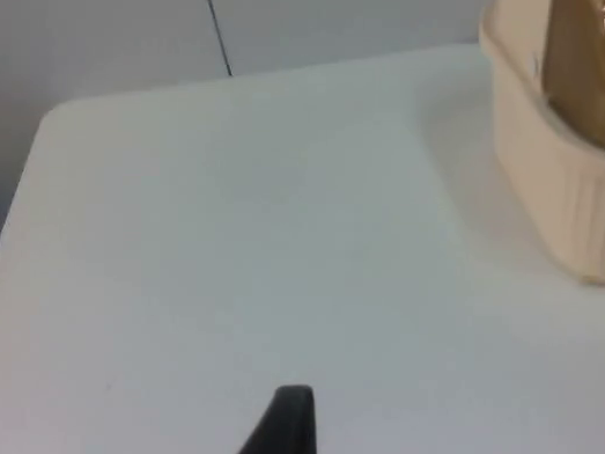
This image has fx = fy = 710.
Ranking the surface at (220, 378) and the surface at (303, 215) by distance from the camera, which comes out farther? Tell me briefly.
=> the surface at (303, 215)
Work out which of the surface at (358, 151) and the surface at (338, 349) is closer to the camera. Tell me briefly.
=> Should be the surface at (338, 349).
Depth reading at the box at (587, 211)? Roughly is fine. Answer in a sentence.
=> The box at (587, 211) sits about 48cm away.
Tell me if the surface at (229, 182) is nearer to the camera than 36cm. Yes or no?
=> no
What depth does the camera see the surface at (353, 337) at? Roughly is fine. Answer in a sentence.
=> I'd say 52cm.
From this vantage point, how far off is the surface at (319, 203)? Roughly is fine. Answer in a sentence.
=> It's 64cm away.
